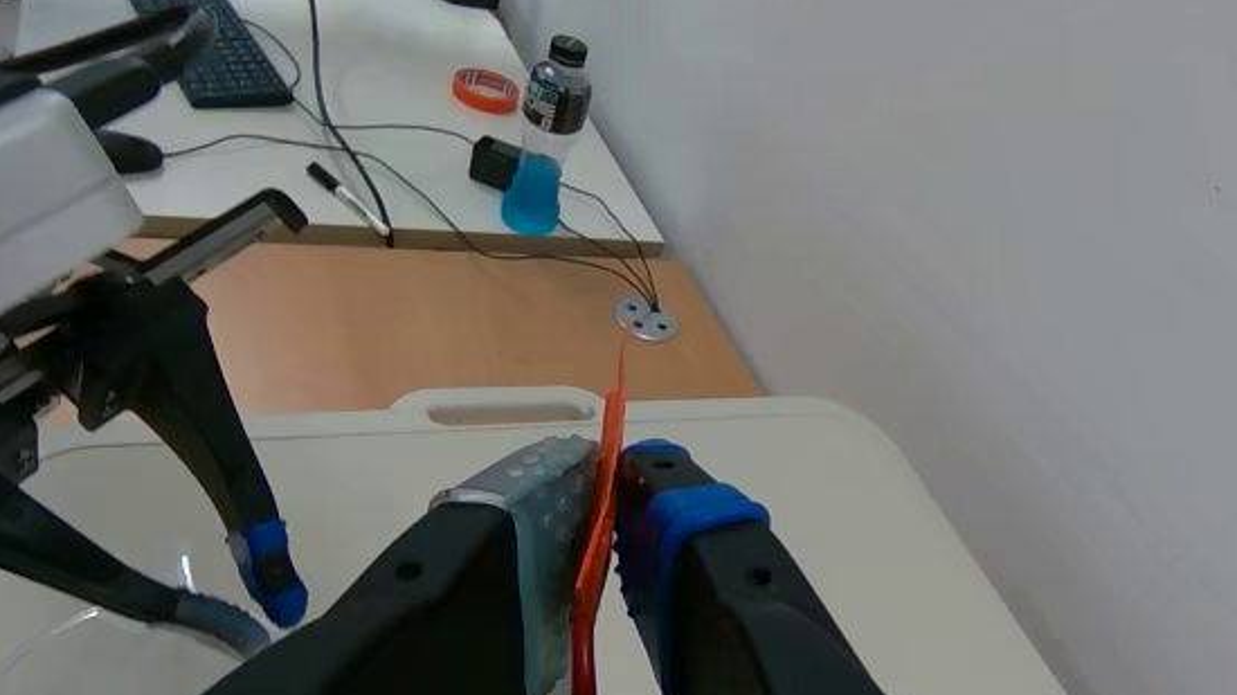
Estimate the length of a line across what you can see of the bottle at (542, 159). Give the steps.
True size ≈ 22.9 cm
Edge pixels: (524, 233), (573, 37)
Size in the image = sqrt((573 - 524)^2 + (233 - 37)^2) = 202 px
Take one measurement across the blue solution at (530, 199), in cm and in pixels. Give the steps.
True size ≈ 9.3 cm
Edge pixels: (529, 235), (533, 154)
Size in the image = sqrt((533 - 529)^2 + (235 - 154)^2) = 81 px
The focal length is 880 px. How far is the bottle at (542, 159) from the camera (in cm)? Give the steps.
Depth = focal length * true size / size in the image = 880 * 22.9 / 202 = 99.8 cm
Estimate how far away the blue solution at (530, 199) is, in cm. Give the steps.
Depth = focal length * true size / size in the image = 880 * 9.3 / 81 = 101.0 cm
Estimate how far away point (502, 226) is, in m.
1.034
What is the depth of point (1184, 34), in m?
0.566
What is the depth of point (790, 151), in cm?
92.5
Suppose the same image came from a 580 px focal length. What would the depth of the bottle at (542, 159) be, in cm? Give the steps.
Depth = focal length * true size / size in the image = 580 * 22.9 / 202 = 65.8 cm
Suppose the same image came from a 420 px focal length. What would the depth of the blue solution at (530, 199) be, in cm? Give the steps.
Depth = focal length * true size / size in the image = 420 * 9.3 / 81 = 48.2 cm
